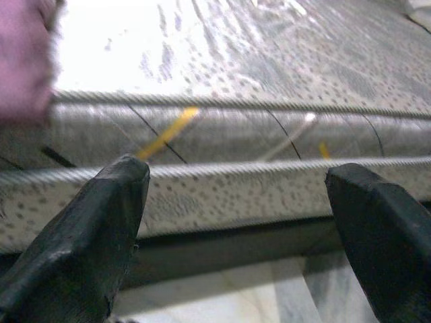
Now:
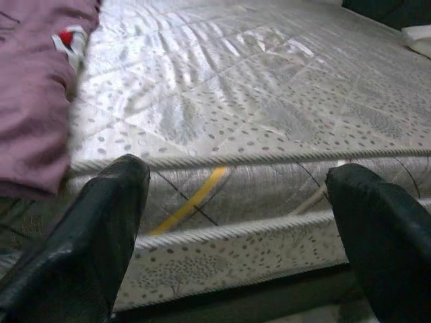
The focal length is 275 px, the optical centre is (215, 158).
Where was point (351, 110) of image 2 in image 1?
[332, 70]
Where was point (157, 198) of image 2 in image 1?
[130, 132]
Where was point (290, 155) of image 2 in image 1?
[262, 103]
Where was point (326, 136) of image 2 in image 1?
[301, 91]
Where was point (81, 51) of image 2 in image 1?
out of view
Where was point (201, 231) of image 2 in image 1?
[171, 167]
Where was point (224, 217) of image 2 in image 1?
[194, 156]
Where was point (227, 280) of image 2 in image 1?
[198, 221]
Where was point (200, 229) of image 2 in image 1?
[170, 166]
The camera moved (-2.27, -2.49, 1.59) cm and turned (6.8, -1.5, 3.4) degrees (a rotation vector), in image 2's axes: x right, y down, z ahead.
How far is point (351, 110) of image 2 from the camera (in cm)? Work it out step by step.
In image 1: (332, 70)
Lens distortion: small
Corrected for the turn = (332, 70) rotated by (-6.8, 1.5, -3.4) degrees = (332, 97)
Parallax in x = 332 - 351 = -19 px
Pixels from centre = 332 - 215 = 117 px
Depth = (focal length * move right - pixels from centre * move ahead) / parallax = (275 * (-2.27) - 117 * 1.59) / (-19) = (-624.25 - 186.03) / (-19) = -810.28 / (-19) = 42.6 cm
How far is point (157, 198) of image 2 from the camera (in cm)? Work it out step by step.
In image 1: (130, 132)
Lens distortion: small
Corrected for the turn = (130, 132) rotated by (-6.8, 1.5, -3.4) degrees = (138, 170)
Parallax in y = 170 - 198 = -28 px
Pixels from centre = 170 - 158 = 12 px
Depth = (focal length * move down - pixels from centre * move ahead) / parallax = (275 * (-2.49) - 12 * 1.59) / (-28) = (-684.75 - 19.08) / (-28) = -703.83 / (-28) = 25.1 cm
